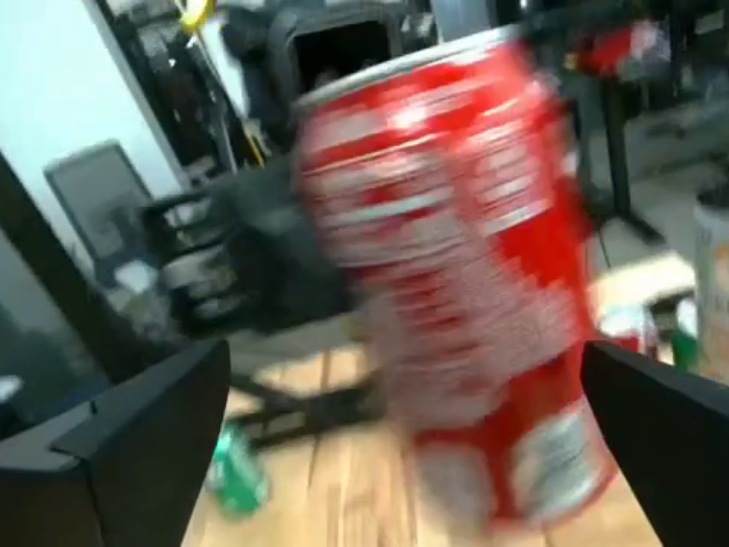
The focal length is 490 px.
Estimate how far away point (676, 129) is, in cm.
302.3
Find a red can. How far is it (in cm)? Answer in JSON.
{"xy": [442, 202], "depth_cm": 10.7}
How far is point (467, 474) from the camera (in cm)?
12.2
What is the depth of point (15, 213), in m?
0.510
